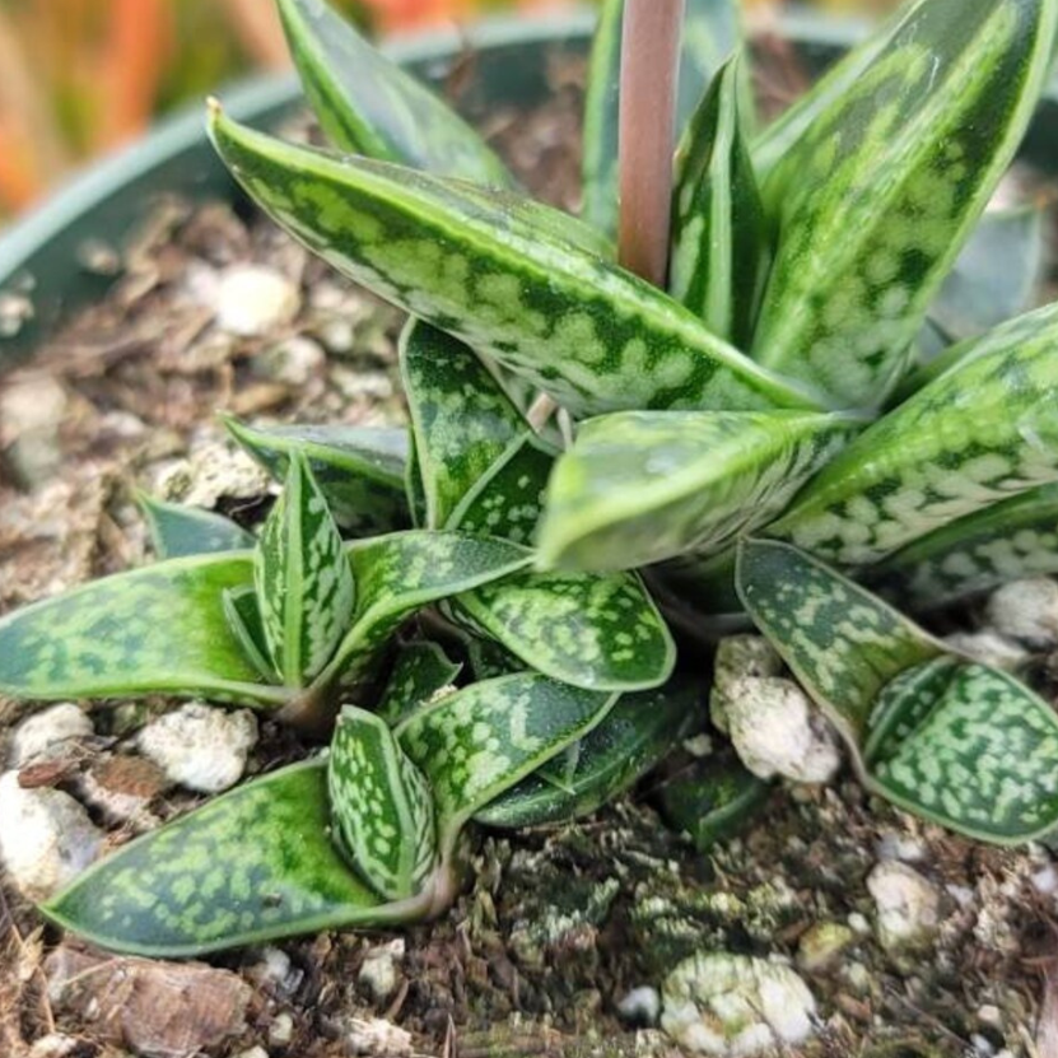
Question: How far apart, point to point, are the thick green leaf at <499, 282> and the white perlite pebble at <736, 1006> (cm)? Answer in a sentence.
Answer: I get 7.4 cm.

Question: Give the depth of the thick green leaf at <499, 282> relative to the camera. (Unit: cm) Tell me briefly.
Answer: 20.0 cm, roughly.

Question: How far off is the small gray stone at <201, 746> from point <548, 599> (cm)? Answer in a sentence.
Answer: It comes to 3.9 cm.

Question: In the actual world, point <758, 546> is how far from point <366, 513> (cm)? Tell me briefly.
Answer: Roughly 4.0 cm.

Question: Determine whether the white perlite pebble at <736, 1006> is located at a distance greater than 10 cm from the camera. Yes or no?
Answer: Yes.

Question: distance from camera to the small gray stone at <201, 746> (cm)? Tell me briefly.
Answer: 22.9 cm, roughly.

